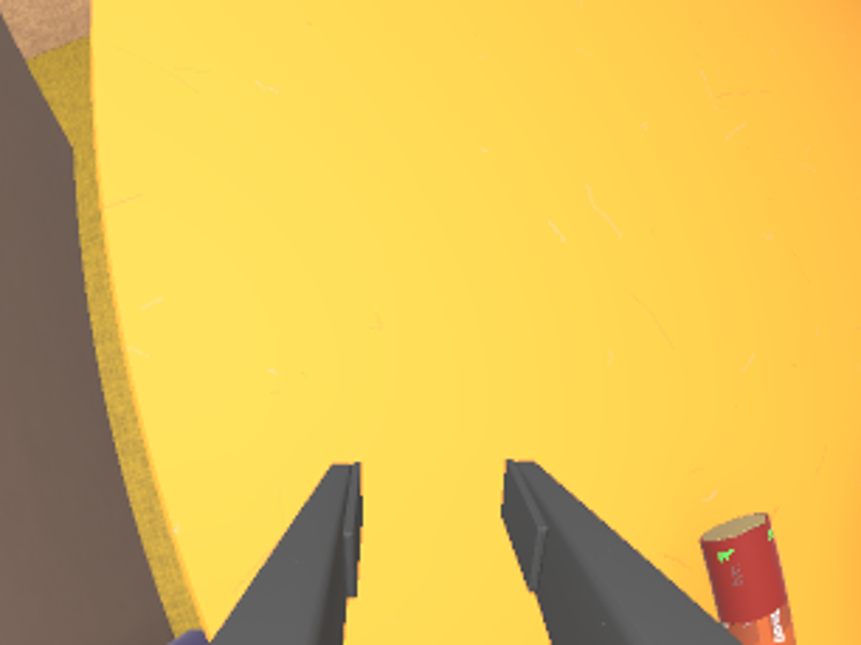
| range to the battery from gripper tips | 11.1cm. |
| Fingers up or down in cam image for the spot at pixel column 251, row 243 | Up. |
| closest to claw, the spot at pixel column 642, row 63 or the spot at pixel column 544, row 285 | The spot at pixel column 544, row 285. |
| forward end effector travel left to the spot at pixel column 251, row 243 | 6.7cm. |
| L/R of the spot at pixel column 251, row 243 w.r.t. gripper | Left. |
